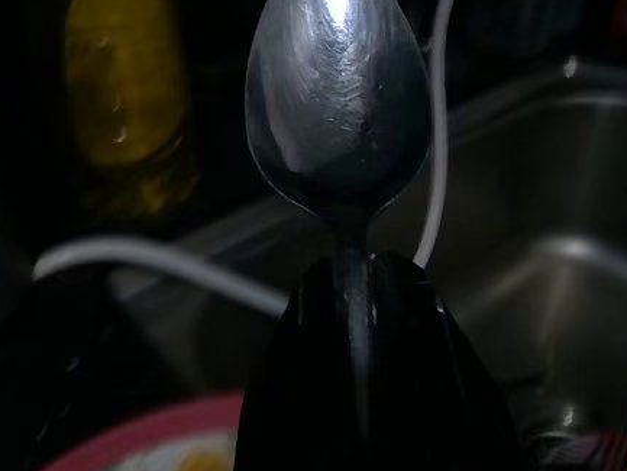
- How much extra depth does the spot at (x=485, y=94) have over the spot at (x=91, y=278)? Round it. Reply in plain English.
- Subtracting the depth of the spot at (x=91, y=278) from that of the spot at (x=485, y=94) gives 21 centimeters.
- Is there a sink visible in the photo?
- Yes, a metal sink is visible on the right side of the photo.
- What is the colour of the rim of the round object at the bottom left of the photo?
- Pinkish red.
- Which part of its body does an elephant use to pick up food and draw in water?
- An elephant uses its trunk to pick up food and draw in water.
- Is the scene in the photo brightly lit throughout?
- No, it is mostly dark.
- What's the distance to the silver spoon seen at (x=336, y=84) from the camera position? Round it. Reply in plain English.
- Looking through the camera, the silver spoon seen at (x=336, y=84) is about 11 centimeters away.
